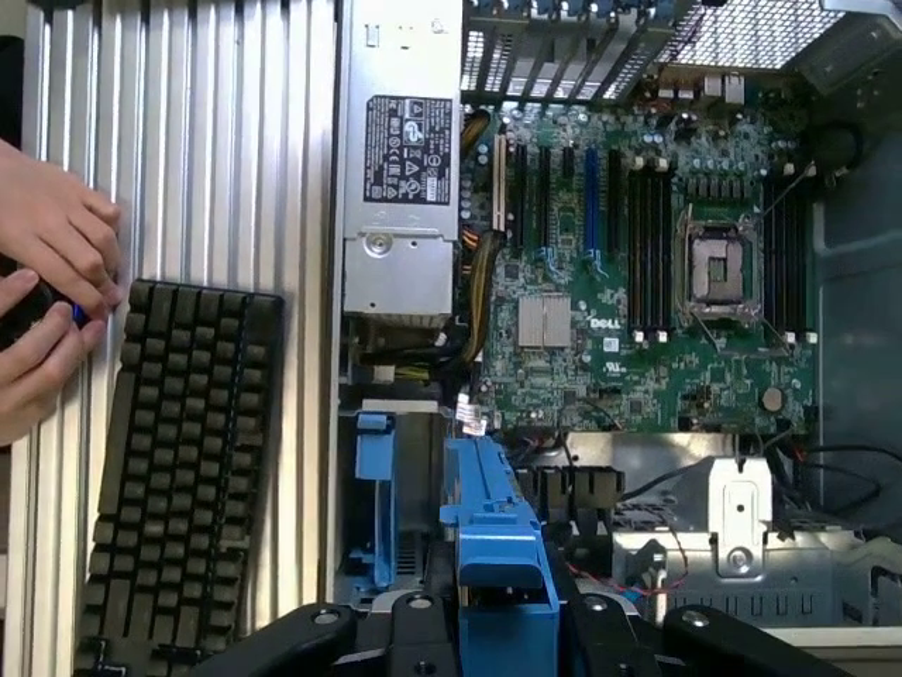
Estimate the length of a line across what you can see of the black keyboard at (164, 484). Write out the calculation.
Physical size ≈ 12.5 cm
Opposite edges: (103, 474), (257, 499)
Size in the image = √((257 − 103)² + (499 − 474)²) = 156 px
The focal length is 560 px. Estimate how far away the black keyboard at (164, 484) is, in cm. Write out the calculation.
Depth = focal length × physical size ÷ size in the image = 560 × 12.5 ÷ 156 = 44.9 cm
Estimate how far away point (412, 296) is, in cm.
32.5
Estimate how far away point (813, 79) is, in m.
0.449
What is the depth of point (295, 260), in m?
0.486
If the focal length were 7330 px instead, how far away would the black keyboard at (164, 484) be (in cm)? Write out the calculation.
Depth = focal length × physical size ÷ size in the image = 7330 × 12.5 ÷ 156 = 587.3 cm
